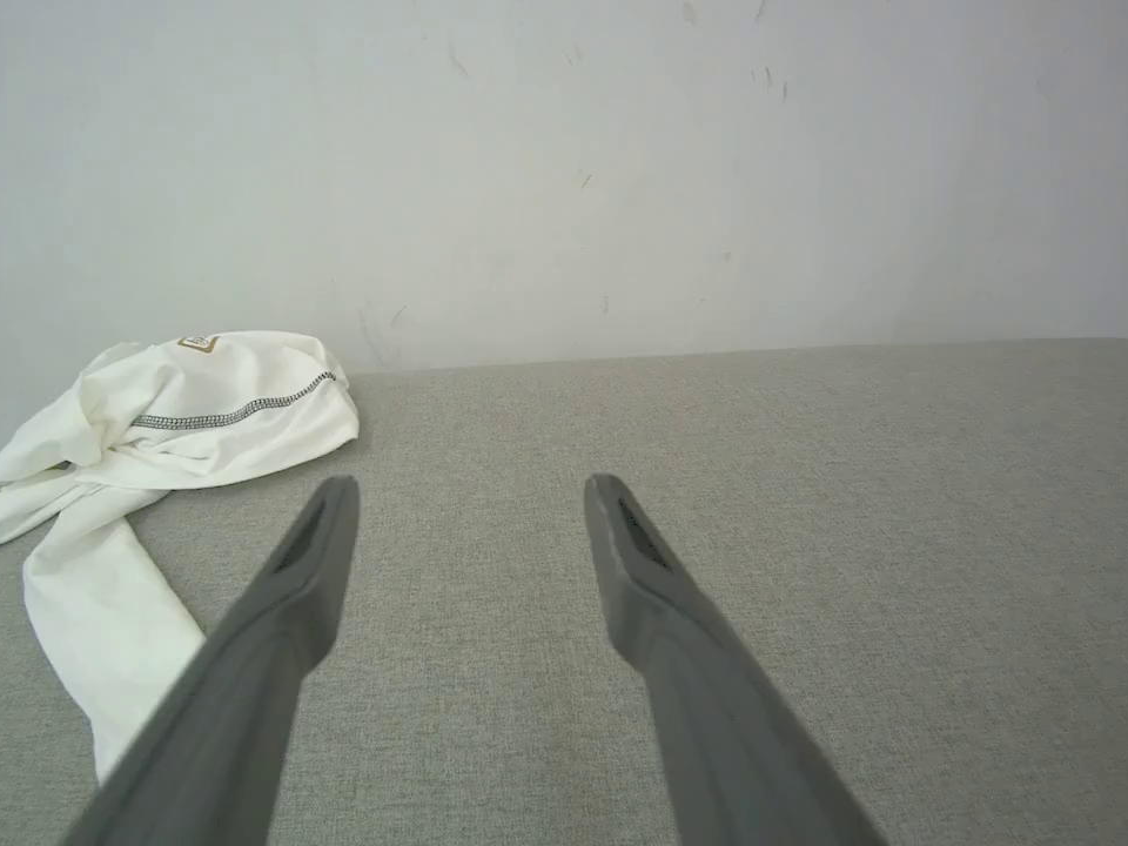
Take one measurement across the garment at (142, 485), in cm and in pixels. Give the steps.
Actual span: about 22.4 cm
Opposite edges: (28, 611), (281, 333)
Span in the image = sqrt((281 - 28)^2 + (611 - 333)^2) = 376 px
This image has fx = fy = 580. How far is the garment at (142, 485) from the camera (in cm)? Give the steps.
Distance from the camera = focal length * actual span / span in the image = 580 * 22.4 / 376 = 34.6 cm
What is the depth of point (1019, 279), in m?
0.633
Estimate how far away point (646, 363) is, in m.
0.479
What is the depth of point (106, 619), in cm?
25.9
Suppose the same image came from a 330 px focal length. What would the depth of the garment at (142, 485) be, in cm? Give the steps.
Distance from the camera = focal length * actual span / span in the image = 330 * 22.4 / 376 = 19.7 cm
